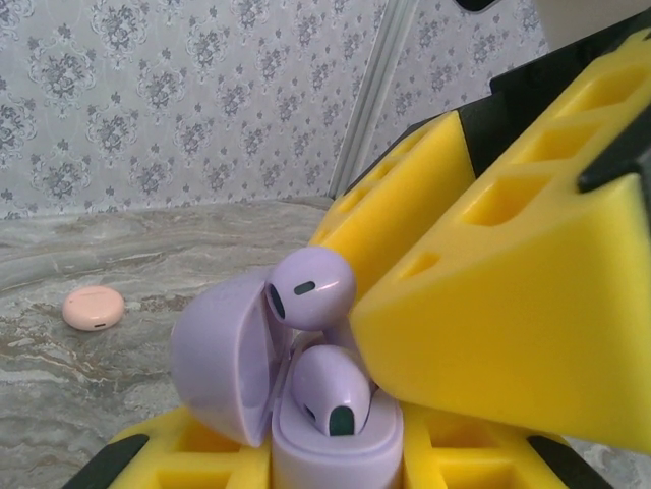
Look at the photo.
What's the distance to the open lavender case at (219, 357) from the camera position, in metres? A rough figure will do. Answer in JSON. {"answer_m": 0.06}
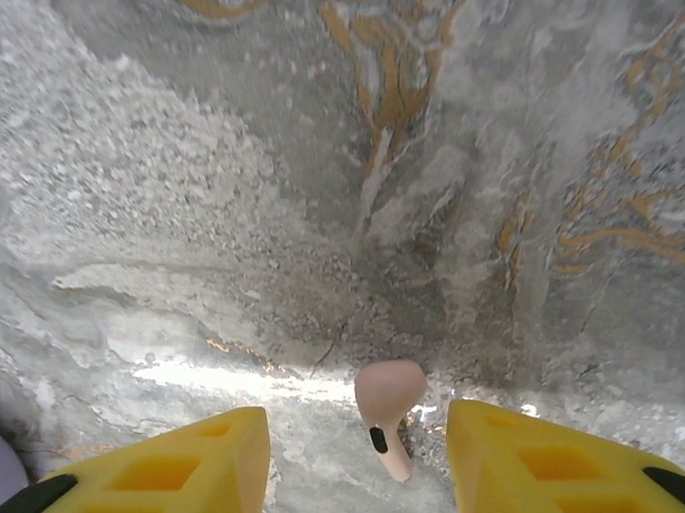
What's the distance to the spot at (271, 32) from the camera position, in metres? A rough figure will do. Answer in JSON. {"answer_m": 0.09}
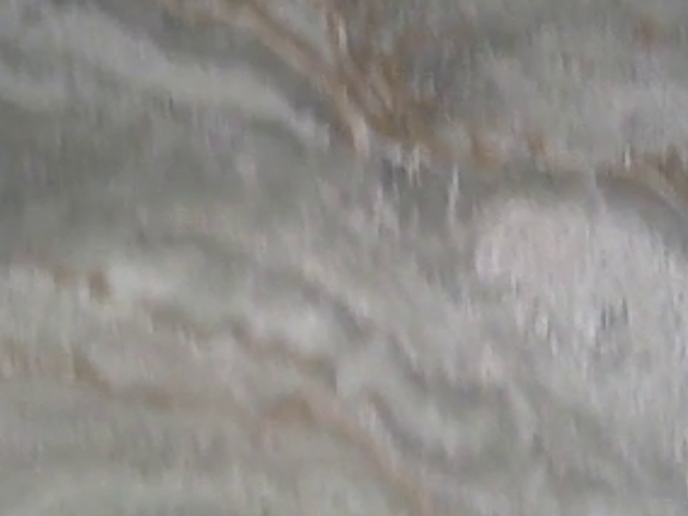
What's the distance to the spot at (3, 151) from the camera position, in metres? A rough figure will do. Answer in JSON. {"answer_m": 0.21}
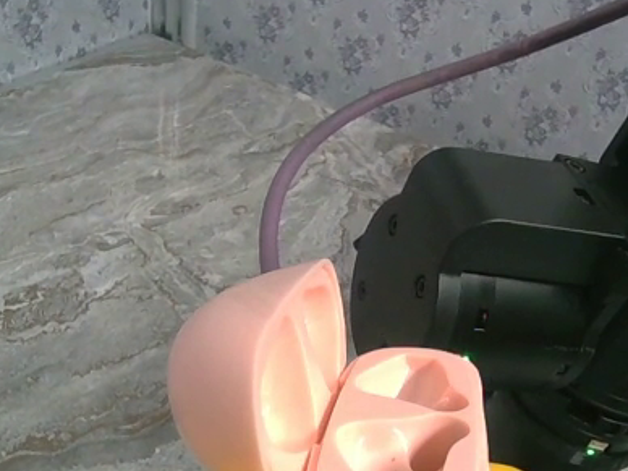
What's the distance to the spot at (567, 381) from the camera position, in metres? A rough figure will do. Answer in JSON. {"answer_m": 0.18}
